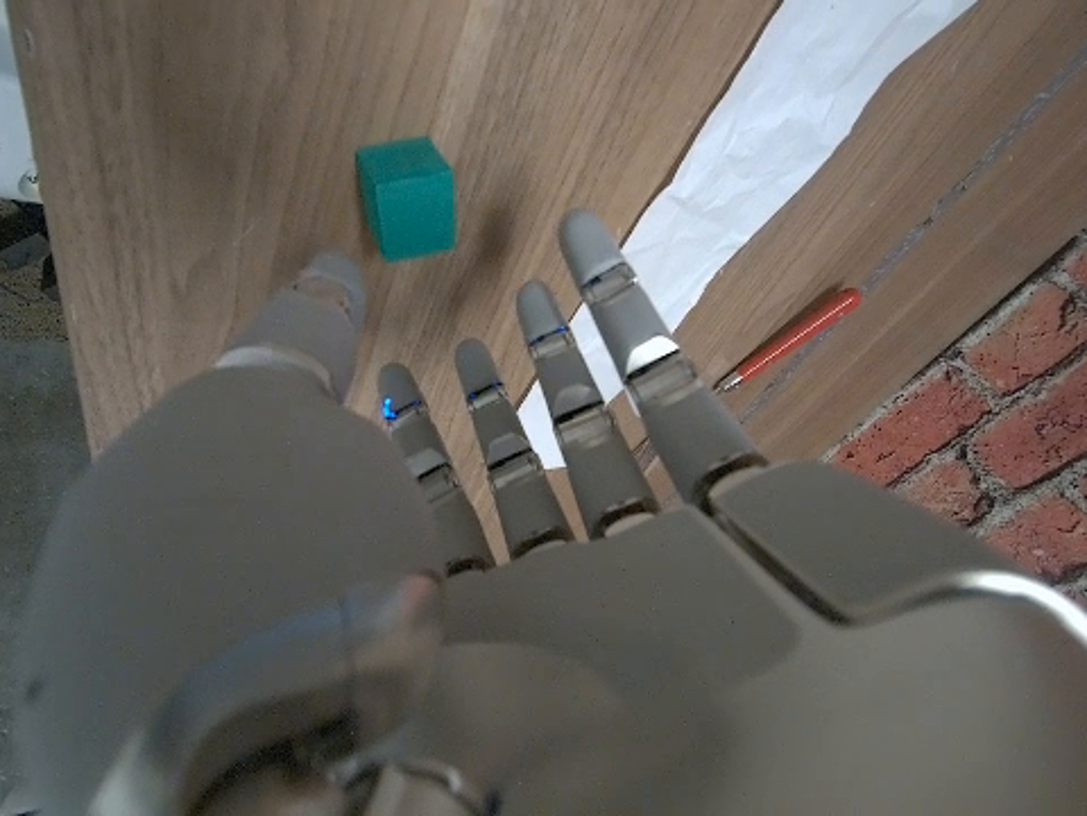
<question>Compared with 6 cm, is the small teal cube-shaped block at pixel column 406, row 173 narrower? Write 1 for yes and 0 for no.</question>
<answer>1</answer>
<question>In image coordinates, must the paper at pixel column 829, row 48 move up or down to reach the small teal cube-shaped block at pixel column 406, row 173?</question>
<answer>down</answer>
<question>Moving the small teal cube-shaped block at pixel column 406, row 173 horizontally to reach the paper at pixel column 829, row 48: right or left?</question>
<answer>right</answer>
